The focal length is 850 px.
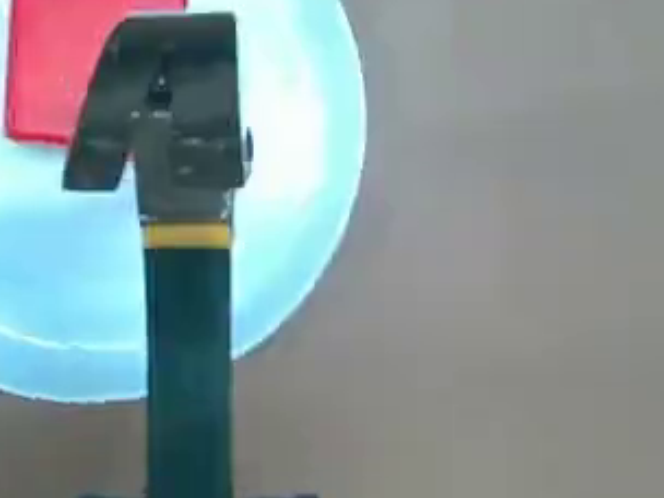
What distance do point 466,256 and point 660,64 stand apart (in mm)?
104

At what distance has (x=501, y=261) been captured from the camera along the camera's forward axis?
12.71 inches

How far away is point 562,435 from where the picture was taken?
333 mm

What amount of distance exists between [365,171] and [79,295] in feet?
0.364

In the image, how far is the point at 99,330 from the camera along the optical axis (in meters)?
0.287

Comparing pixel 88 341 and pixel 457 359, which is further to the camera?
pixel 457 359

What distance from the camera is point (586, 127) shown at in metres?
0.327

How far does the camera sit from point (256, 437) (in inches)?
12.10

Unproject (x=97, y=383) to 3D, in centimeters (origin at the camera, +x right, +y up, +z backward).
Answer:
(-8.0, -4.6, -28.1)

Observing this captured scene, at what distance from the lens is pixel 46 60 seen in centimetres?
25.7

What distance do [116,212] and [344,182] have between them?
0.079 m

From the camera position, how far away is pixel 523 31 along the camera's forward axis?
12.55 inches

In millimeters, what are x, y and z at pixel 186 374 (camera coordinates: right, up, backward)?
(-21, -18, -121)

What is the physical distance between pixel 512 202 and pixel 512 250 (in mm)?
18

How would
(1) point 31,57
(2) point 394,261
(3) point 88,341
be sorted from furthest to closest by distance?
(2) point 394,261
(3) point 88,341
(1) point 31,57

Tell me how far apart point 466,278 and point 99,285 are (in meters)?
0.134

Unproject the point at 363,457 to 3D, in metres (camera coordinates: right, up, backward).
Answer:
(0.011, -0.078, -0.317)

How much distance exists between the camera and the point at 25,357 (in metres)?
0.277

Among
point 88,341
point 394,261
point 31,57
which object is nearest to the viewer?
point 31,57

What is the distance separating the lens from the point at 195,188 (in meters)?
0.120

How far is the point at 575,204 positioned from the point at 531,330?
5.0cm

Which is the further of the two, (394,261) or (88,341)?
(394,261)

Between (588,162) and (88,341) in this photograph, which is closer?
(88,341)
